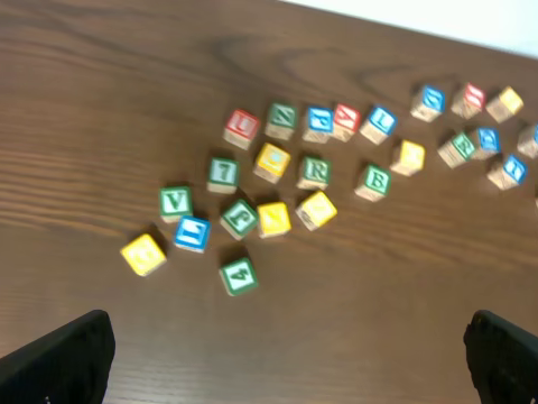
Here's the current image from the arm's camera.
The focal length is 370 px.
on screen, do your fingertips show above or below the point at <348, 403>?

above

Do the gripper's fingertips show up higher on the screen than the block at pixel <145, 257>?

no

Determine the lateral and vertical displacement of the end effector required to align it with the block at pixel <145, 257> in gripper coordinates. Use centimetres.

left by 14 cm / down by 13 cm

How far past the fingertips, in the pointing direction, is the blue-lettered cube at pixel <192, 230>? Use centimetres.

25 cm

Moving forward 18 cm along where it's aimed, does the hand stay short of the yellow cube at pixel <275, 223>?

yes

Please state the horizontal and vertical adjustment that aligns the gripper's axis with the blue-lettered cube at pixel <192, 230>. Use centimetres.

left by 10 cm / down by 12 cm

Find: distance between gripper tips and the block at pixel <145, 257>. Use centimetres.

30 cm

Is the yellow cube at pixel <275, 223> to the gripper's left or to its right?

left

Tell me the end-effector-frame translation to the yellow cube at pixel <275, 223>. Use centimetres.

left by 1 cm / down by 12 cm / forward by 27 cm

